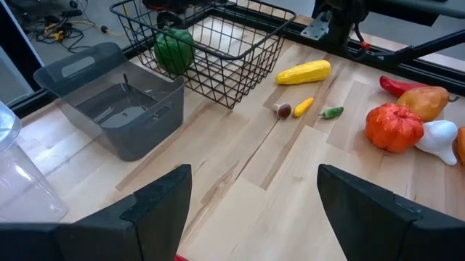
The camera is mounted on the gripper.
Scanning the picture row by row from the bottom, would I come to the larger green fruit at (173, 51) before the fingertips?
No.
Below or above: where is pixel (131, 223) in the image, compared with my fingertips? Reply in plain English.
In the image, pixel (131, 223) is below the fingertips.
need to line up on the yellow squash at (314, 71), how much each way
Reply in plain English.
Correction is 0.152 metres to the right and 0.009 metres up.
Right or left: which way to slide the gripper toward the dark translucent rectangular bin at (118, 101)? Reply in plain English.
For the dark translucent rectangular bin at (118, 101), it's left.
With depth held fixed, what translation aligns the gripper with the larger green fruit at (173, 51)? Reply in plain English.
The move is 0.127 metres to the left and 0.049 metres up.
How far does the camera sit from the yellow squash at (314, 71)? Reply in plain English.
I'd say 0.483 metres.
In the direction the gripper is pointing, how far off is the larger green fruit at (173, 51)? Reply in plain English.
About 0.369 metres along the axis.
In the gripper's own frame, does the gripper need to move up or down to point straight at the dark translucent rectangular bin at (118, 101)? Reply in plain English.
For pointing at the dark translucent rectangular bin at (118, 101), the required vertical shift in gripper coordinates is down.
